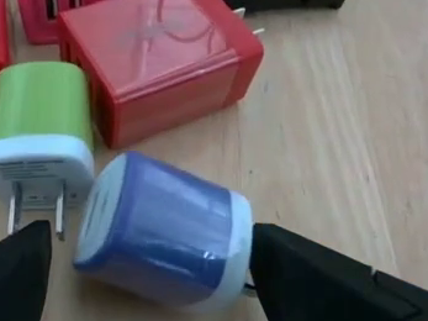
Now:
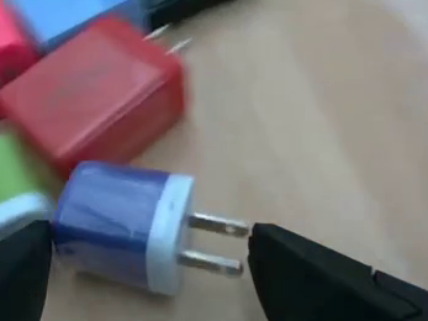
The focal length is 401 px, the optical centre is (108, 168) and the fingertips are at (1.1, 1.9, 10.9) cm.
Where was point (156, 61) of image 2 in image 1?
[234, 36]
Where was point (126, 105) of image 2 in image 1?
[196, 68]
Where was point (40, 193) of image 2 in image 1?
[87, 143]
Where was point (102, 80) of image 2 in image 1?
[177, 37]
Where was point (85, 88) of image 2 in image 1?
[158, 38]
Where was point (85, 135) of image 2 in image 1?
[148, 83]
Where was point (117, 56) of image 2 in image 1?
[198, 18]
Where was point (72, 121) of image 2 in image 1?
[136, 66]
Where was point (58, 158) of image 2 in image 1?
[113, 99]
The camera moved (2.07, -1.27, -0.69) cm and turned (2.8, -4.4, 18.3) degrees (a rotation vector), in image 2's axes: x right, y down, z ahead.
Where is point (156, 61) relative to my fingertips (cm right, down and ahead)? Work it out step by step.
Match in image 1: (234, 36)
Lens distortion: small
Corrected for the turn = (234, 36) rotated by (-2.8, 4.4, -18.3) degrees = (220, 17)
Parallax in x = 220 - 156 = 64 px
Pixels from centre = 220 - 108 = 112 px
Depth = (focal length * move right - pixels from centre * move ahead) / parallax = (401 * 2.07 - 112 * (-0.69)) / 64 = (830.07 - (-77.28)) / 64 = 907.35 / 64 = 14.2 cm
Right of the camera = (x - centre x) * depth / focal length = (156 - 108) * 14.2 / 401 = 1.7 cm
Down from the camera = (y - centre y) * depth / focal length = (61 - 168) * 14.2 / 401 = -3.8 cm
Offset = (right, down, depth) - fingertips = (1.7, -3.8, 14.2) - (1.1, 1.9, 10.9) = (0.6, -5.7, 3.3) cm
Between the fingers? no
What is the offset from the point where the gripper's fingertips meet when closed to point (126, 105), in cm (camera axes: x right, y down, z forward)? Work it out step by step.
Match in image 1: (196, 68)
Lens distortion: small
Corrected for the turn = (196, 68) rotated by (-2.8, 4.4, -18.3) degrees = (194, 59)
Parallax in x = 194 - 126 = 68 px
Pixels from centre = 194 - 108 = 86 px
Depth = (focal length * move right - pixels from centre * move ahead) / parallax = (401 * 2.07 - 86 * (-0.69)) / 68 = (830.07 - (-59.34)) / 68 = 889.41 / 68 = 13.1 cm
Right of the camera = (x - centre x) * depth / focal length = (126 - 108) * 13.1 / 401 = 0.6 cm
Down from the camera = (y - centre y) * depth / focal length = (105 - 168) * 13.1 / 401 = -2.1 cm
Offset = (right, down, depth) - fingertips = (0.6, -2.1, 13.1) - (1.1, 1.9, 10.9) = (-0.5, -4.0, 2.2) cm
Between the fingers? no
